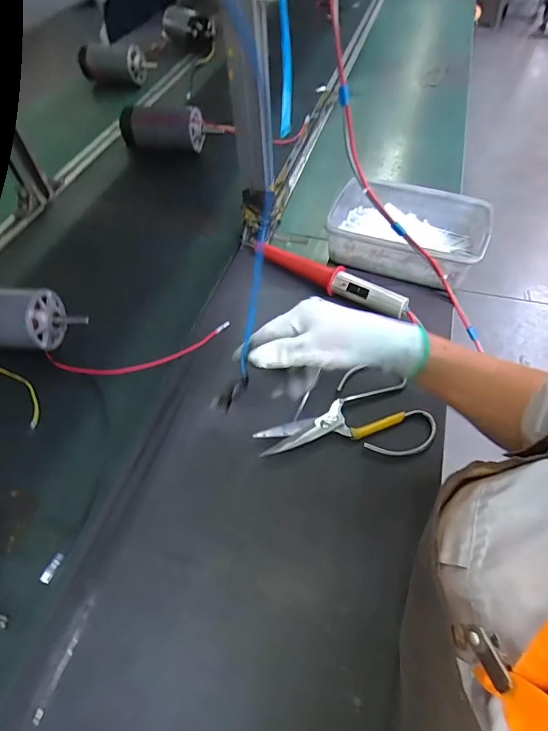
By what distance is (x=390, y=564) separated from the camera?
40.1cm

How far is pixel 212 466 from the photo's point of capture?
0.45 meters

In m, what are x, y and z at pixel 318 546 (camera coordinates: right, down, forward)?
(0.045, 0.182, 0.415)

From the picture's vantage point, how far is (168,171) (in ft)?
2.90

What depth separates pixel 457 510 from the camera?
0.846 ft

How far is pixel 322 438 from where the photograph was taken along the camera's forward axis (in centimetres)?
46.8

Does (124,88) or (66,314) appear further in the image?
(124,88)

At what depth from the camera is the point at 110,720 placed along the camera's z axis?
0.33 meters

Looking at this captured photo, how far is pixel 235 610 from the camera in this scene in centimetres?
37.7

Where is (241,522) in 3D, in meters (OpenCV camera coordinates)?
(-0.033, 0.161, 0.425)

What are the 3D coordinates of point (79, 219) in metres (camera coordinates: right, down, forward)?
(-0.349, -0.261, 0.738)

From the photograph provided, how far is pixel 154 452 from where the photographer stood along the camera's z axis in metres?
0.47

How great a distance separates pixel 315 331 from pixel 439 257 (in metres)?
0.29

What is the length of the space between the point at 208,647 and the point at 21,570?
0.654 ft

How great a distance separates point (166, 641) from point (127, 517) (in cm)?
12.4

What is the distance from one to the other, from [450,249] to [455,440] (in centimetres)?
30.5

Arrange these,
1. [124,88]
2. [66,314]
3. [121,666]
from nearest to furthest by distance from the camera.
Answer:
[121,666] → [66,314] → [124,88]

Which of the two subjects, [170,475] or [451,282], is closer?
[170,475]

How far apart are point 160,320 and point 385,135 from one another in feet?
2.90

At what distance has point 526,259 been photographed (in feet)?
5.89

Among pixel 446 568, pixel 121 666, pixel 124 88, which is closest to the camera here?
pixel 446 568

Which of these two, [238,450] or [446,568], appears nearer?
[446,568]

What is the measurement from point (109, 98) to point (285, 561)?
126.2cm
